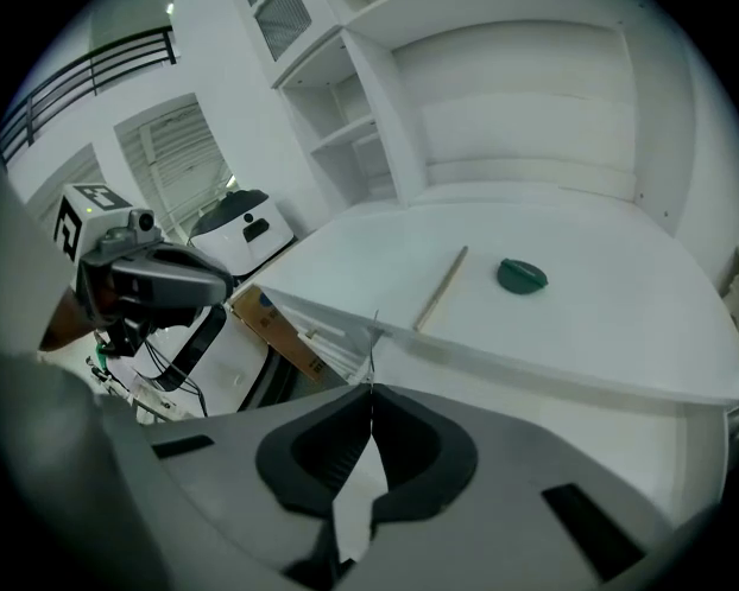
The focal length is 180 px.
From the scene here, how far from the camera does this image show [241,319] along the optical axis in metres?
0.678

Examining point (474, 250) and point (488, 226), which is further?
point (488, 226)

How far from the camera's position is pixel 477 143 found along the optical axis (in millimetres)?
397

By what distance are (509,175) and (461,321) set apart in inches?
22.15

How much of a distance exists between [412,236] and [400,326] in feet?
0.667

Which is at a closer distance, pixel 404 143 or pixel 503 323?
pixel 503 323

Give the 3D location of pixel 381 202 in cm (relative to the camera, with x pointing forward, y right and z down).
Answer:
(57.2, 4.2, -31.9)

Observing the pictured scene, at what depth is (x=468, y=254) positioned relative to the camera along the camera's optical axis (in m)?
0.229

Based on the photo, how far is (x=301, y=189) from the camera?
3.057 feet

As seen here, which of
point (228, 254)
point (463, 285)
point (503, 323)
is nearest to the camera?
point (503, 323)

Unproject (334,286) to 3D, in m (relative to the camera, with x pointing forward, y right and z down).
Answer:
(0.274, -0.054, -0.014)

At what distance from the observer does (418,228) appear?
13.35 inches

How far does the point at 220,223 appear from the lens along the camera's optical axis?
737mm

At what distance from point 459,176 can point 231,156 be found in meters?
1.740

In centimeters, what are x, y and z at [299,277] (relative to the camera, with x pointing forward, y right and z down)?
(34.6, -13.9, -3.7)

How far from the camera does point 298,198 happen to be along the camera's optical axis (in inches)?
39.58

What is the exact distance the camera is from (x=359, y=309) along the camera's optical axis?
0.715 feet

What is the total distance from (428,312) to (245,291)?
745 millimetres

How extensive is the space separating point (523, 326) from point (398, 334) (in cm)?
12.1

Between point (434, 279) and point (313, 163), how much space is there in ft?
1.864

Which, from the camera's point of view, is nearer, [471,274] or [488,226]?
[471,274]

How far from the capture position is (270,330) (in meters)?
0.760

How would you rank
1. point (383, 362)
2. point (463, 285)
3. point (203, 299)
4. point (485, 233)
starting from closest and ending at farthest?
point (203, 299)
point (463, 285)
point (383, 362)
point (485, 233)
